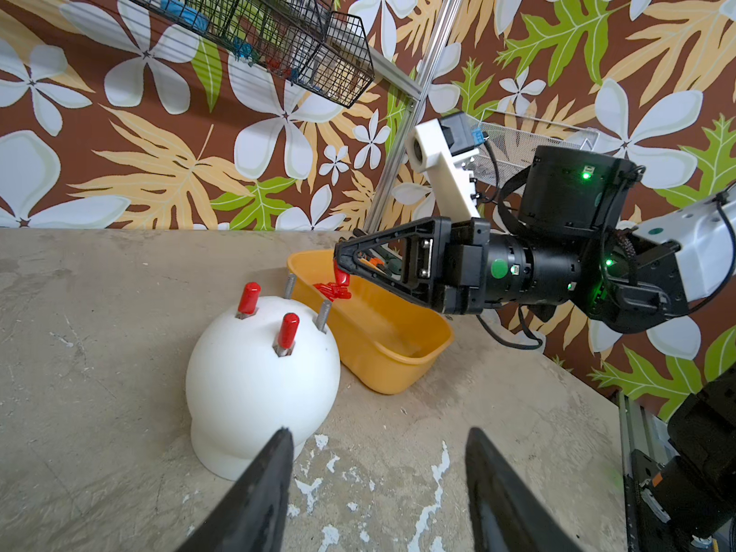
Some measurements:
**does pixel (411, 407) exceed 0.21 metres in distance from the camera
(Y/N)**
Y

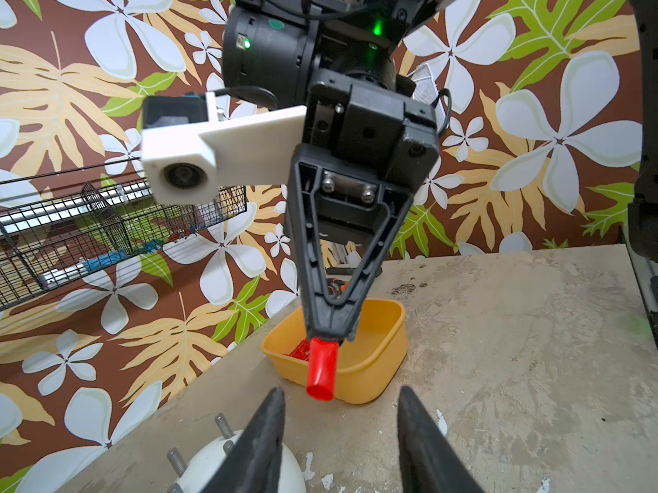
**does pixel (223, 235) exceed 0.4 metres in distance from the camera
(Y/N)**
Y

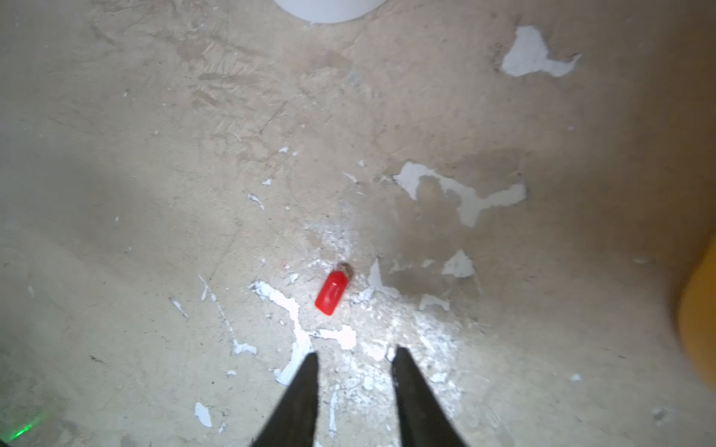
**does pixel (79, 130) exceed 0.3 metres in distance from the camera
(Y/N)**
N

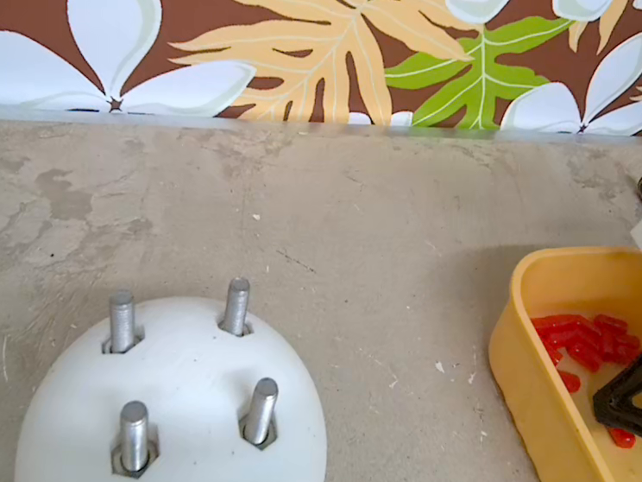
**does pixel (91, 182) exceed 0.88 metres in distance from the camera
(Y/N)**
N

